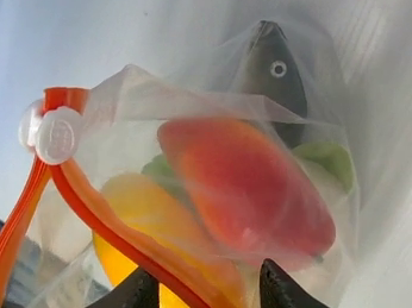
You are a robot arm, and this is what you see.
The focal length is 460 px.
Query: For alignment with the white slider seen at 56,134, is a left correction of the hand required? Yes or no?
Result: Yes.
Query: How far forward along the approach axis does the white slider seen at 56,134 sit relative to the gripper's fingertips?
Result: ~0.030 meters.
